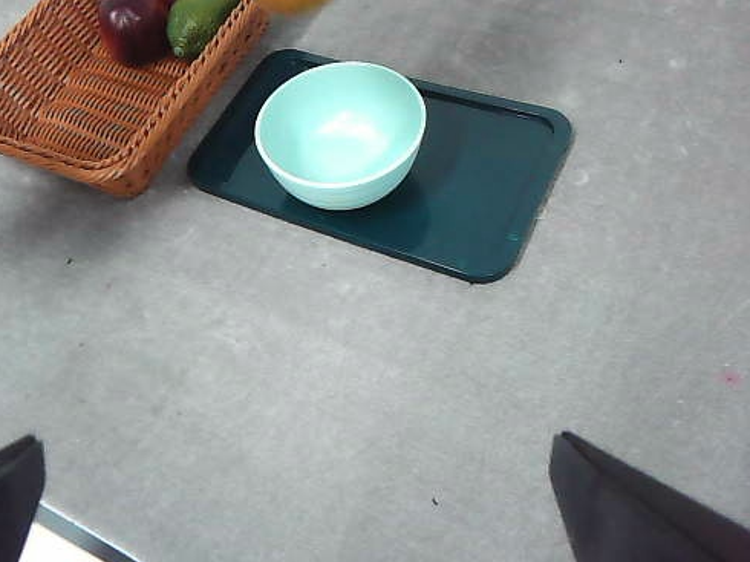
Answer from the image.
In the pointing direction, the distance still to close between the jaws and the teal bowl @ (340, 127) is 43.5 cm.
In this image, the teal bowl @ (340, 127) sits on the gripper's right.
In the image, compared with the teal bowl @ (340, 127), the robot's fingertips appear lower.
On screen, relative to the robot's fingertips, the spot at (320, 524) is lower.
